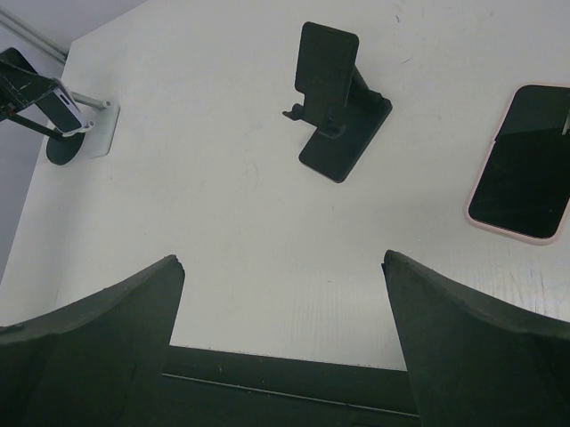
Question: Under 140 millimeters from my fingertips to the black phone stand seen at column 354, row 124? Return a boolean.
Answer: false

